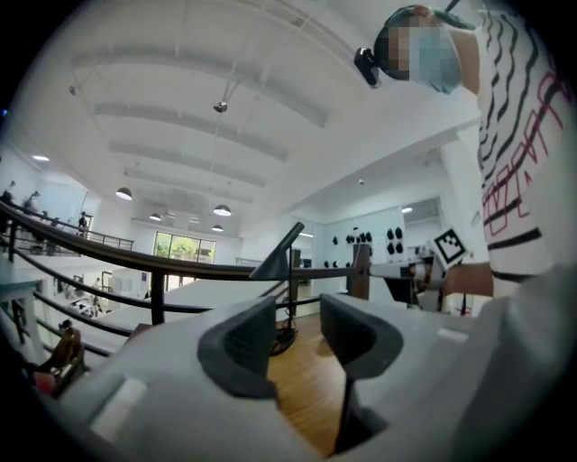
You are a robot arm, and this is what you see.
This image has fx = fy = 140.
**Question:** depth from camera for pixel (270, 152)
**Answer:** Approximately 326.6 centimeters.

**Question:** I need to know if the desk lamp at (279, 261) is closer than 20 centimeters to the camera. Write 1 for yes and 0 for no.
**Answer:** 0

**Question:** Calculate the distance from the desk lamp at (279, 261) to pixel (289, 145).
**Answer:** approx 342.7 centimeters

